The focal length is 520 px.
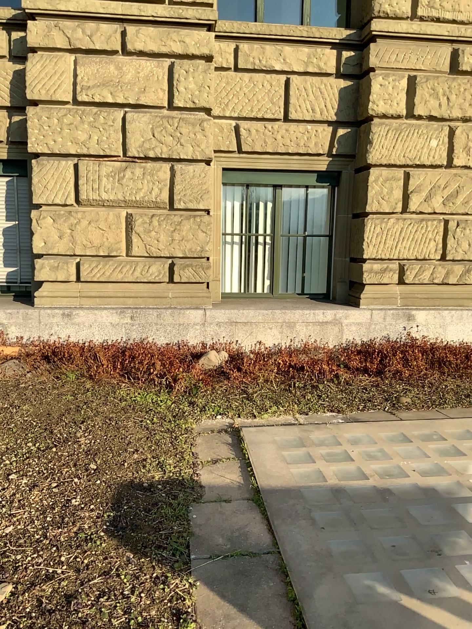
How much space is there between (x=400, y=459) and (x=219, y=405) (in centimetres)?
161

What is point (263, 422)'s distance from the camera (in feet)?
13.1

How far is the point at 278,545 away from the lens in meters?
2.37

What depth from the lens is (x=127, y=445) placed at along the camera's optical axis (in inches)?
136

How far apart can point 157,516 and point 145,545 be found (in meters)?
0.26

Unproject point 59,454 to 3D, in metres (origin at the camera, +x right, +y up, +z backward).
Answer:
(-1.09, -0.91, -3.24)

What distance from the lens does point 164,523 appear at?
2.55 meters

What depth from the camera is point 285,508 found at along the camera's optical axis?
2.68m

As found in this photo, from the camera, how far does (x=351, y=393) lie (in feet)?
15.0

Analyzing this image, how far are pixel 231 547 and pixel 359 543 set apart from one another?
0.58 meters

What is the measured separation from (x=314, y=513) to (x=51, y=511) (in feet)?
4.32

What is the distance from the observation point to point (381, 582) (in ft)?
6.91

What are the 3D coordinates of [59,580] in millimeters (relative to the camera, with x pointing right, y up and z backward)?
(-709, -1098, -2100)

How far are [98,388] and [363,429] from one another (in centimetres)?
227

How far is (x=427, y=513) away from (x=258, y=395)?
2080mm

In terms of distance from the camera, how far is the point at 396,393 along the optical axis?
4.55 metres

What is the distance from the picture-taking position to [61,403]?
4145 millimetres

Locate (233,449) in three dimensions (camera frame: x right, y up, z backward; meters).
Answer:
(-0.01, -0.95, -3.50)
